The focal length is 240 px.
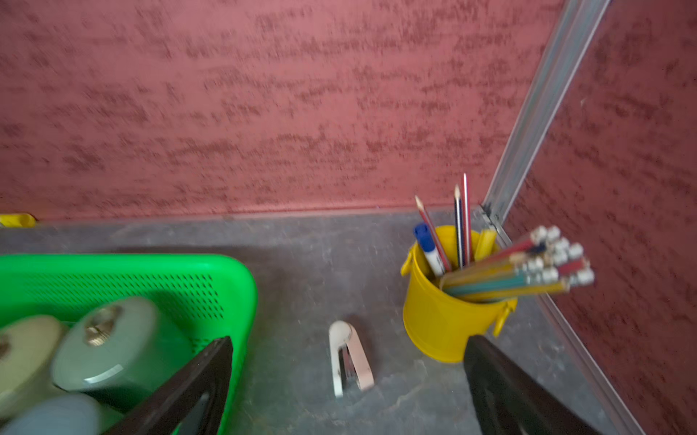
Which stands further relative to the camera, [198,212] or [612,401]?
[198,212]

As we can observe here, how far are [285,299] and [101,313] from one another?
19.2 cm

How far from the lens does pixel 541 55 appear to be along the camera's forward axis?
0.347 meters

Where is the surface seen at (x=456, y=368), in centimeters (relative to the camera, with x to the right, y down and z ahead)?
(12.7, 16.4, 27.8)

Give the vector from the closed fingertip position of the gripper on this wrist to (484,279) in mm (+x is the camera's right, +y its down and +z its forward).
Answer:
(119, 2, 114)

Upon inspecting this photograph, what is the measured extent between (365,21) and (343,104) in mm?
104

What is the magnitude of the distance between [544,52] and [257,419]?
56.1 cm

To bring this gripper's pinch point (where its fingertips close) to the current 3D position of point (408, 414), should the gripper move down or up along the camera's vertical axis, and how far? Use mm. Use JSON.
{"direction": "down", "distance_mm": 141}

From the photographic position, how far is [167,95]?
0.373 metres

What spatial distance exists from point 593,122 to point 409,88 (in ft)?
0.774

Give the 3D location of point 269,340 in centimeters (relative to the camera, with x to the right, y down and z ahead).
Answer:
(-9.4, 15.0, 31.0)

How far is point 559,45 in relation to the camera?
0.328 meters

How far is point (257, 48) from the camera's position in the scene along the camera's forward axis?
0.337 meters

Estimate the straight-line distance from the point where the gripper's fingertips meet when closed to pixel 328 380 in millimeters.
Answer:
220

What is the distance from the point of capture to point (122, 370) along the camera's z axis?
0.214 metres

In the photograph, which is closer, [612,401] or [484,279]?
[484,279]

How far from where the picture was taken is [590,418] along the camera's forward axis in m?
0.237

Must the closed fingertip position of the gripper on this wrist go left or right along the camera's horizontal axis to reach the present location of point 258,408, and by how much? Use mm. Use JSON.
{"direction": "left", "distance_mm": 91}

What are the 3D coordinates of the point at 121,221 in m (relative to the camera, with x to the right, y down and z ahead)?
(-0.467, 0.014, 0.511)

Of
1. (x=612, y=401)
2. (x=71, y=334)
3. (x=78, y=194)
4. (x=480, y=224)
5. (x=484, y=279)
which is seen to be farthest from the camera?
(x=78, y=194)

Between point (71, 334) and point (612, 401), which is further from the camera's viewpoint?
point (612, 401)

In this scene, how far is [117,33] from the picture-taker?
0.324 meters

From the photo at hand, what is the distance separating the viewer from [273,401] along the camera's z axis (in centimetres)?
26.2

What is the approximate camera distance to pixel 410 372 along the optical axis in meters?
0.277

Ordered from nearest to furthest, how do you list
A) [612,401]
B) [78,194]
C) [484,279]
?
[484,279] < [612,401] < [78,194]

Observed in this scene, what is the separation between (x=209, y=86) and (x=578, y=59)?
0.513m

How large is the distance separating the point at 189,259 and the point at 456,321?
0.969 ft
